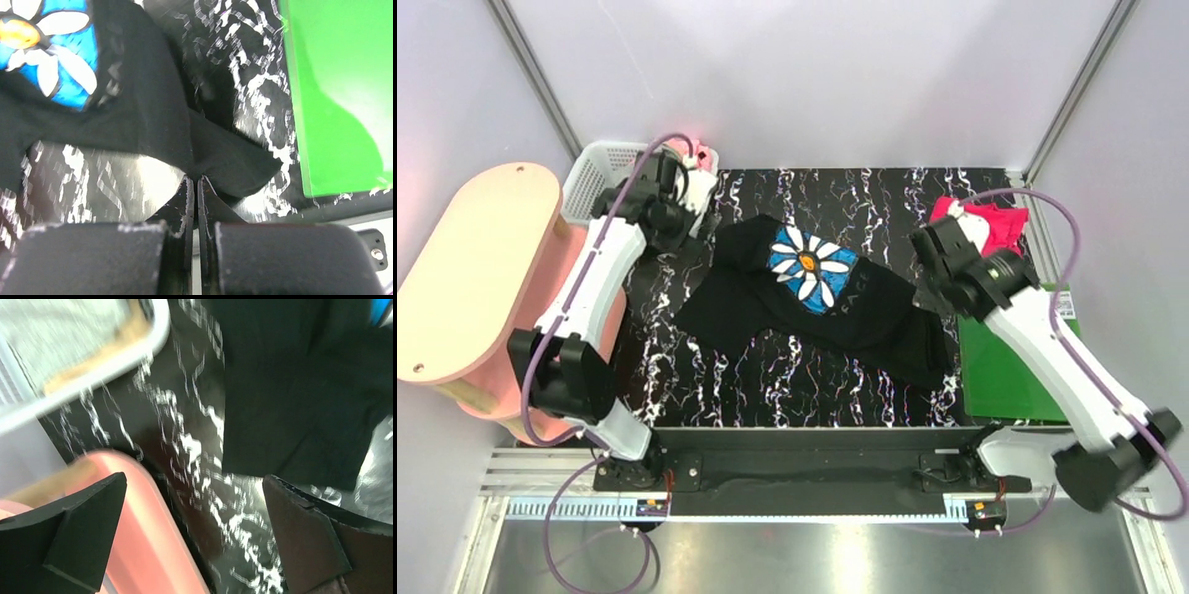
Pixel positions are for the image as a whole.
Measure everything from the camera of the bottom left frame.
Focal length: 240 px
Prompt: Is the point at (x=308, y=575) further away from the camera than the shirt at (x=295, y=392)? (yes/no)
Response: No.

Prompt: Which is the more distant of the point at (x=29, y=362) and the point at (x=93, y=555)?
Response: The point at (x=29, y=362).

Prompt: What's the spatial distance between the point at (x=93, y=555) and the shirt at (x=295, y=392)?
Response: 28.7 cm.

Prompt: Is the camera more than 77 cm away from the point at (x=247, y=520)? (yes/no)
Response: No.

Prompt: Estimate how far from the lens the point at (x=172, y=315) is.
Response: 31.3 cm.

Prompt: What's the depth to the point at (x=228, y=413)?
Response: 33.3 cm.

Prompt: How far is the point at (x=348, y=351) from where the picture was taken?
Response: 27.4 cm.

